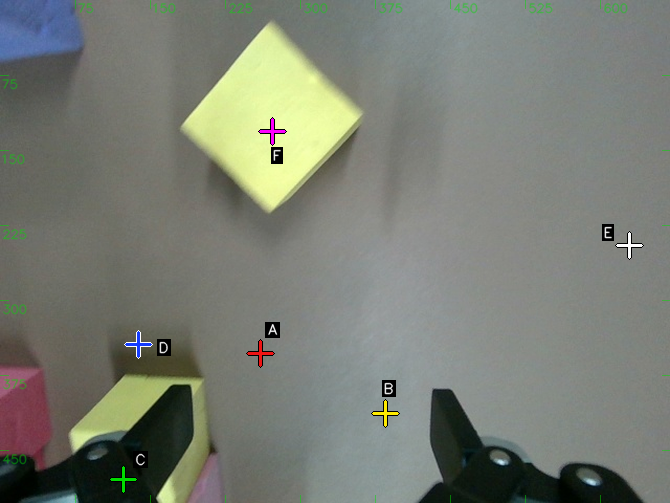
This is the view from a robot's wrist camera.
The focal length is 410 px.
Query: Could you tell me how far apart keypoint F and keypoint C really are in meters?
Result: 0.151
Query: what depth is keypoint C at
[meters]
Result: 0.089
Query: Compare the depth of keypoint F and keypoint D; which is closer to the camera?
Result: keypoint F
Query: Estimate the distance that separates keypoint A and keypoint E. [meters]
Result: 0.254
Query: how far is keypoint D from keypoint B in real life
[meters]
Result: 0.185
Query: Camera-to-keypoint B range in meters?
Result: 0.293
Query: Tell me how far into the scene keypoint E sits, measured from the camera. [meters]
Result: 0.256
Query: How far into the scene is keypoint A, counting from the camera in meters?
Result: 0.286
